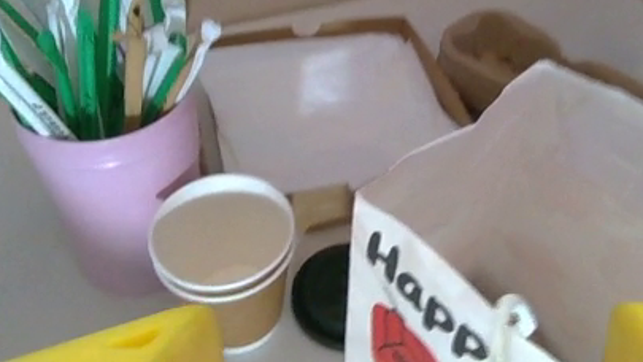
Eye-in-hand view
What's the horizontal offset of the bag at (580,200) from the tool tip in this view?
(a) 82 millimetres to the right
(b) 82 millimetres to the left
(a) 82 millimetres to the right
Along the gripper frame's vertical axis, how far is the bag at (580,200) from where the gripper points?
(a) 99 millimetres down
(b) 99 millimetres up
(a) 99 millimetres down
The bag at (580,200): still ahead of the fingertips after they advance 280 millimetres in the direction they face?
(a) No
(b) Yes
(a) No
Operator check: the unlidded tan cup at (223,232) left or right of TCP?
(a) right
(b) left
(b) left
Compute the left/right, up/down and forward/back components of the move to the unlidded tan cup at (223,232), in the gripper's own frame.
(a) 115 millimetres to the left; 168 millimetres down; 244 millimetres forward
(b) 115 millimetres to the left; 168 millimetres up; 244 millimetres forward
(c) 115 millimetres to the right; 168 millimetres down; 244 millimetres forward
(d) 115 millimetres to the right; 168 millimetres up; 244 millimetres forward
(a) 115 millimetres to the left; 168 millimetres down; 244 millimetres forward
